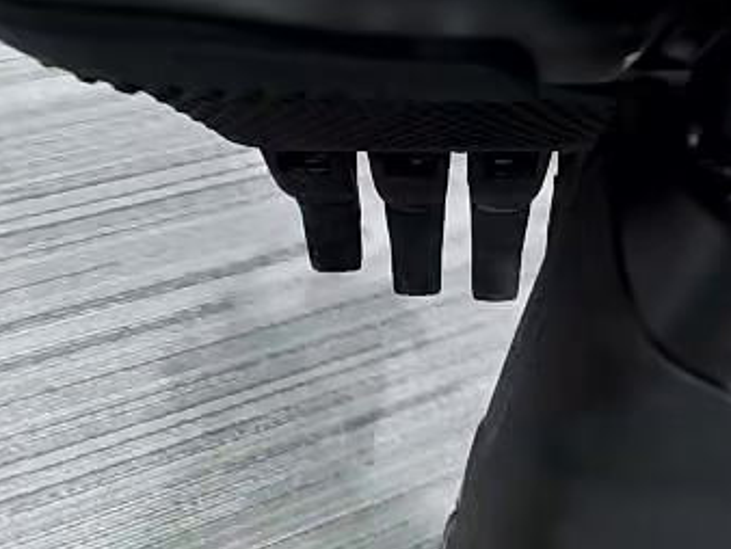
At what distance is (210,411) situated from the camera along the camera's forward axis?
21.66 inches

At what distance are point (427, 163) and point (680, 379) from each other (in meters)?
0.078

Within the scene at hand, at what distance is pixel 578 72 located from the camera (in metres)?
0.058

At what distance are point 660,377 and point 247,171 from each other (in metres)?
0.548

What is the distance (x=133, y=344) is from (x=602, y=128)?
0.529 meters

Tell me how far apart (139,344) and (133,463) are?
0.091 m

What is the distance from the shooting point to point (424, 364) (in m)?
0.572

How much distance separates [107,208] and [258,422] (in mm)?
213

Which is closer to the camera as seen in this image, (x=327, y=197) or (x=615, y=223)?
(x=615, y=223)

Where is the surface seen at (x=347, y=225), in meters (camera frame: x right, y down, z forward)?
(-0.004, -0.012, 0.169)

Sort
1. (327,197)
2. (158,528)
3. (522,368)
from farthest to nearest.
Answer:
(158,528)
(327,197)
(522,368)

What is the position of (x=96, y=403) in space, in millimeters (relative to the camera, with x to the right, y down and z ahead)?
(-203, 98, 544)

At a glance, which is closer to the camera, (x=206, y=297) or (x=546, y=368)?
(x=546, y=368)

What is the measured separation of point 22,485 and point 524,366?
1.789ft

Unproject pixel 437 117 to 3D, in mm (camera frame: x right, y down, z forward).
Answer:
(9, -19, 78)

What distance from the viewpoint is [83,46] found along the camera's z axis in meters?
0.064

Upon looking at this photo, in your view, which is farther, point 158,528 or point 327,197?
point 158,528

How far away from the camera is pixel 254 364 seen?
0.560 meters

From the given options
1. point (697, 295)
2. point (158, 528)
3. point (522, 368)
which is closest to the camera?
point (697, 295)

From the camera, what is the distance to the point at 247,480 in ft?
1.784

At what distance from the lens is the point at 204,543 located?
0.534 m

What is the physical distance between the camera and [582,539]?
0.071 m

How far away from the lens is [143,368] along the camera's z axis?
55.1 cm
